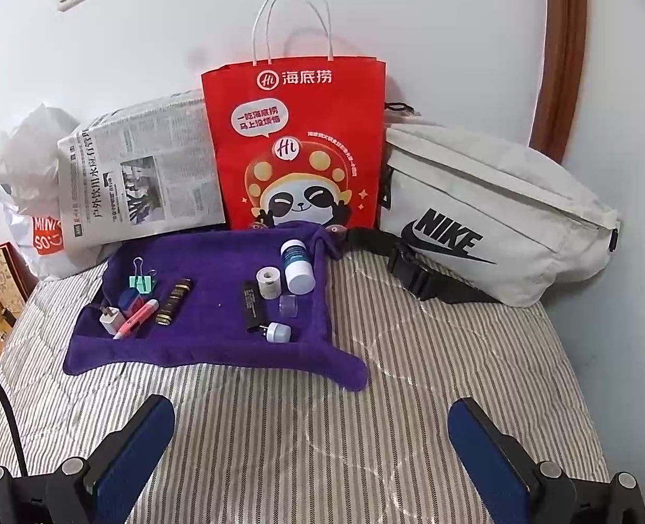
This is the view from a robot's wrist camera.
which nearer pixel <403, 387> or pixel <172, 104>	pixel <403, 387>
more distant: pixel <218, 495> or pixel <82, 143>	pixel <82, 143>
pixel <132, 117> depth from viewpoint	37.0 centimeters
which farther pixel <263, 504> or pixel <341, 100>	pixel <341, 100>
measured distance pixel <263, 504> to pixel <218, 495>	4.4 centimeters
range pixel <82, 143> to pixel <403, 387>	56.2 centimeters
